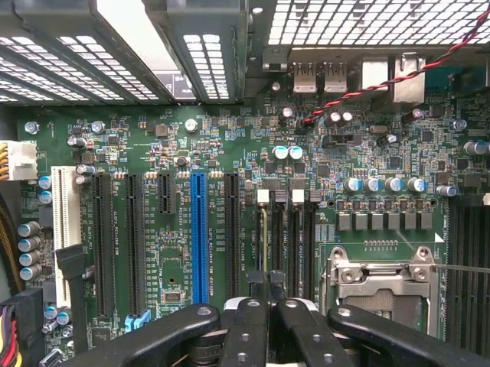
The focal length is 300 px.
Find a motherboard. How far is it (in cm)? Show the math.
Pixel: (181, 199)
Endpoints: (30, 231), (448, 208)
Span in pixels = √((448 - 30)² + (231 - 208)²) = 419 px
True span ≈ 26.8 cm
Distance from the camera = focal length × true span / span in pixels = 300 × 26.8 / 419 = 19.2 cm
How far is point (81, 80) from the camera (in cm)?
14.1
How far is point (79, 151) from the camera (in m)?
0.190
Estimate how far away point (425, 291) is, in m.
0.192
